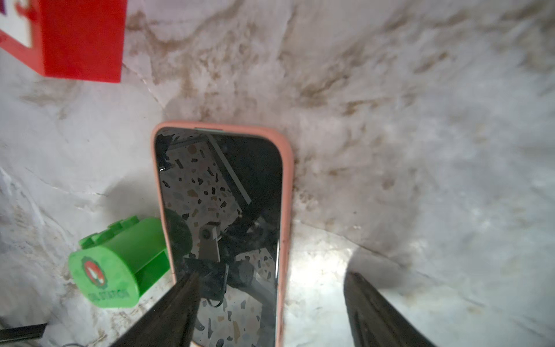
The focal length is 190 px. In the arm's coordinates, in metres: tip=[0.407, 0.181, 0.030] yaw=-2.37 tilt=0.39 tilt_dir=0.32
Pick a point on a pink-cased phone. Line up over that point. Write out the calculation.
Pink-cased phone: at (284, 149)
Going straight down, the gripper lands at: (276, 278)
Error right in the picture: about 0.003 m
Error up in the picture: about 0.062 m
Picture right, in the arm's axes = (cos(yaw), sin(yaw)) = (cos(-2.37), sin(-2.37)) = (-0.717, -0.697)
Picture up, in the arm's axes = (-sin(yaw), cos(yaw)) = (0.697, -0.717)
Move = error right * picture right + error up * picture up = 0.003 * (-0.717, -0.697) + 0.062 * (0.697, -0.717) = (0.041, -0.047) m
Goal = tip + move = (0.407, 0.181) + (0.041, -0.047) = (0.448, 0.134) m
Distance to move = sqrt(0.041^2 + (-0.047)^2) = 0.062 m
Lined up before moving (within 0.02 m)? 0.062 >= 0.02, so no
